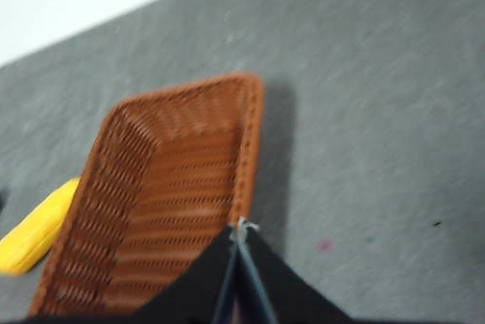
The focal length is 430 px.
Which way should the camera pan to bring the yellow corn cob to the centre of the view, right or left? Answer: Left.
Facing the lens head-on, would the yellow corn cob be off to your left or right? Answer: Right.
